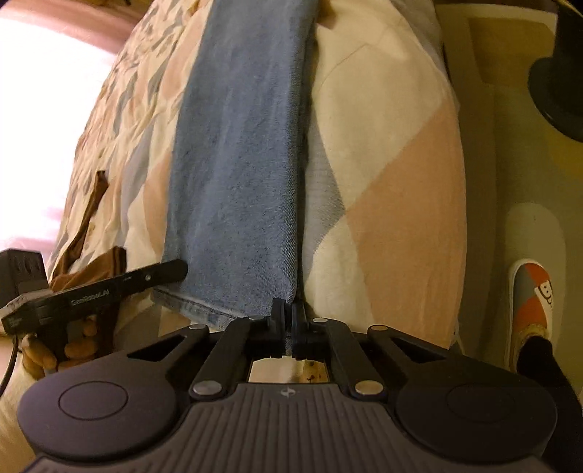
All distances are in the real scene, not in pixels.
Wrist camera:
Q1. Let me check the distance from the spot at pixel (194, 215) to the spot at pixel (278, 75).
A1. The direct distance between the spot at pixel (194, 215) and the spot at pixel (278, 75) works out to 13 cm.

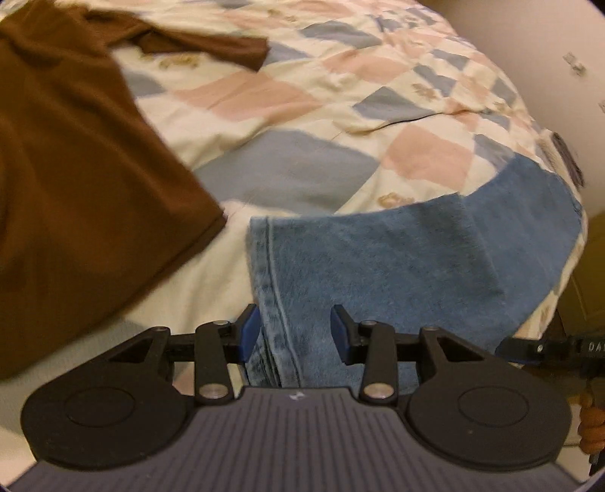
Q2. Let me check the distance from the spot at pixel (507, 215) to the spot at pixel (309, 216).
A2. The direct distance between the spot at pixel (507, 215) and the spot at pixel (309, 216) works out to 34 cm.

